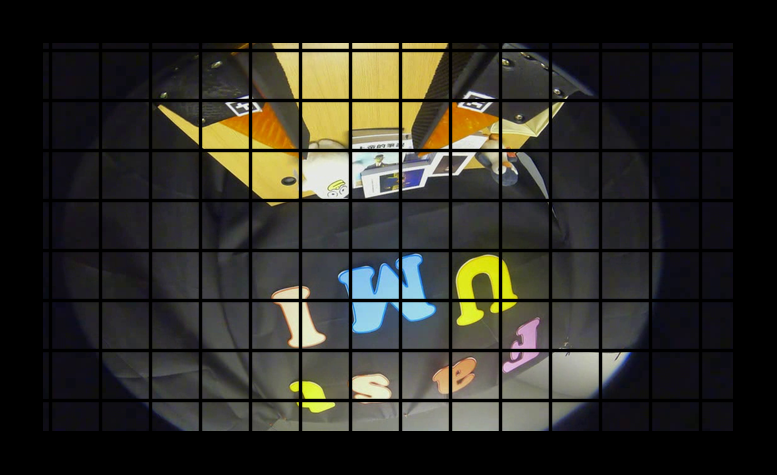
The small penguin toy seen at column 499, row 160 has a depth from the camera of 61.9 cm.
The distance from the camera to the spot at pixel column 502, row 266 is 90.3 cm.
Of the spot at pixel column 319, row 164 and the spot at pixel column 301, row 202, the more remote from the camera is the spot at pixel column 301, row 202.
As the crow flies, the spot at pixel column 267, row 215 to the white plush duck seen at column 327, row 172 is 50.0 cm.
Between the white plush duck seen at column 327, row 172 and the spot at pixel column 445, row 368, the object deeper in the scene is the spot at pixel column 445, row 368.
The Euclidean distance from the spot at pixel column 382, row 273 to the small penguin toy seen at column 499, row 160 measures 68.5 cm.
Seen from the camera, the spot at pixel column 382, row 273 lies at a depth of 84.1 cm.
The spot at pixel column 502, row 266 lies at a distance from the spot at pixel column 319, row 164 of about 93.6 cm.
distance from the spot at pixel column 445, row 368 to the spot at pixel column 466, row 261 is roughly 60.9 cm
